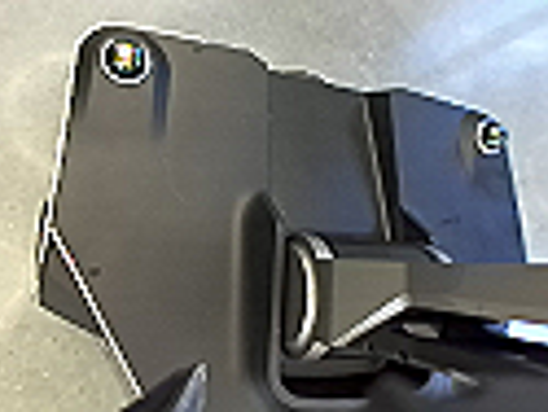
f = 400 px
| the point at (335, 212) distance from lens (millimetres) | 543 |
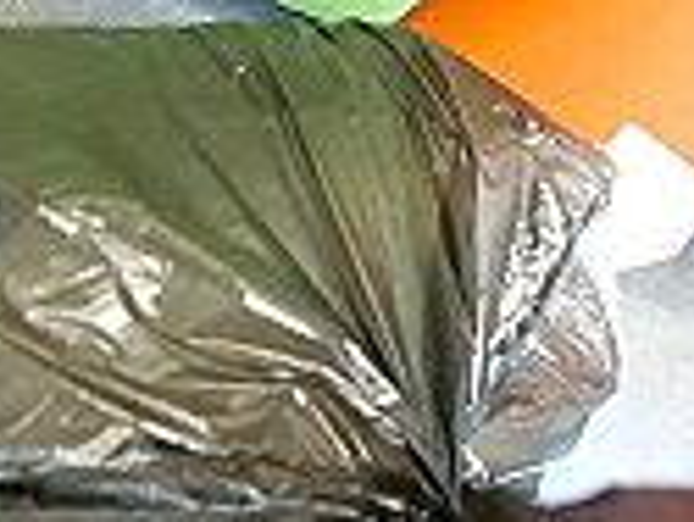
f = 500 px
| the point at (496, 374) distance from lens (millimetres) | 137 |
